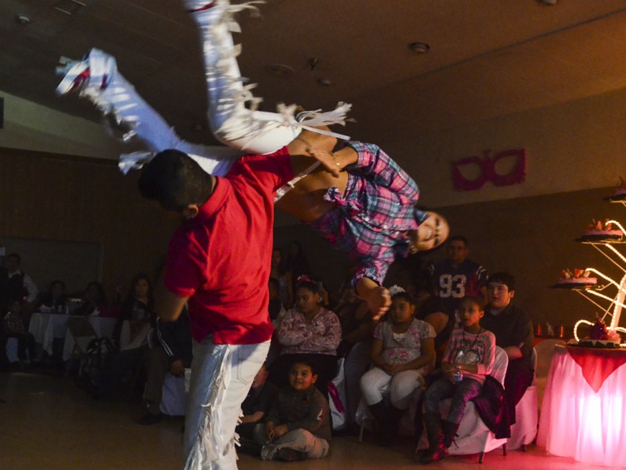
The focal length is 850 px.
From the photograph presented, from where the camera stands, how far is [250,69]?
745cm

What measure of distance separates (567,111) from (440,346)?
7.63 ft

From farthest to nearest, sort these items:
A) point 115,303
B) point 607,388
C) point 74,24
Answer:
point 115,303, point 74,24, point 607,388

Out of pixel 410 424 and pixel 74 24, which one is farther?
pixel 74 24

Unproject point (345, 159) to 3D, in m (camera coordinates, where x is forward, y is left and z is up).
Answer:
(2.50, -0.09, 0.22)

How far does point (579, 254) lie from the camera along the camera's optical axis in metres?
6.71

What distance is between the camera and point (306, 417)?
493 centimetres

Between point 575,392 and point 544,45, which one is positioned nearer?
point 575,392

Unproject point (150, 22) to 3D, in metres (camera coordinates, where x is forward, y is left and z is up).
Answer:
(6.96, 1.34, 1.75)

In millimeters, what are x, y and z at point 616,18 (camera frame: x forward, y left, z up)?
(5352, -1891, 1350)

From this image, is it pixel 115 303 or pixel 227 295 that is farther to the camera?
pixel 115 303

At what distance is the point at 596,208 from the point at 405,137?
2432mm

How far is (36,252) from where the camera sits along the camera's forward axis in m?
11.1

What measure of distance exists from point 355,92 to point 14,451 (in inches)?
169

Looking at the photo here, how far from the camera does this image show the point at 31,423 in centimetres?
579

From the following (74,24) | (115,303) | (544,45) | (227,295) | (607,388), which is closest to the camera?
(227,295)

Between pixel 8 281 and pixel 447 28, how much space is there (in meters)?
6.18

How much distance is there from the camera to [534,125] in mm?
7093

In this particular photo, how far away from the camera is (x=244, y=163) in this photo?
7.70 feet

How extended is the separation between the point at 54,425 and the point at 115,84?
4.01 meters

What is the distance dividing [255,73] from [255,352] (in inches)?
212

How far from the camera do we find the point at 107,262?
1158 centimetres

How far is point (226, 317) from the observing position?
2360mm
